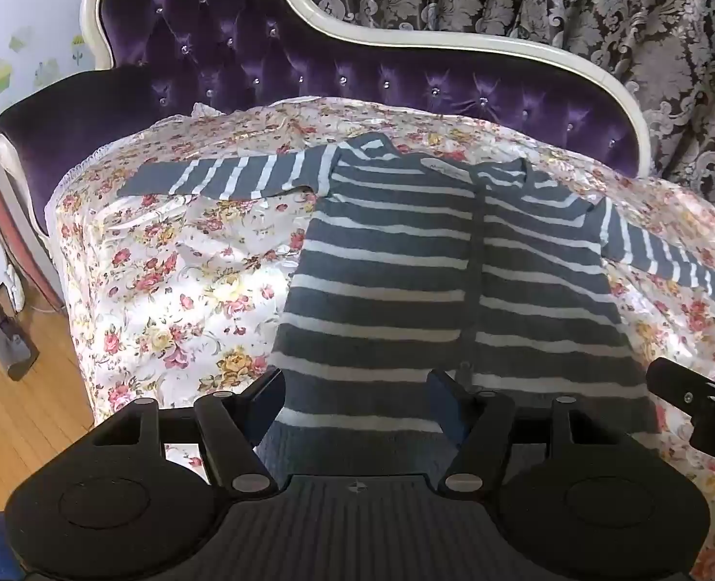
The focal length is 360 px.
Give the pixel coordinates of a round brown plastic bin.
I don't see the round brown plastic bin anywhere in the frame.
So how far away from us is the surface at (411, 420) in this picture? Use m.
0.225 m
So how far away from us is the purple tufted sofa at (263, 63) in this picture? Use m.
0.635 m
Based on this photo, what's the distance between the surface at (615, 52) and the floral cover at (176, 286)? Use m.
0.867 m
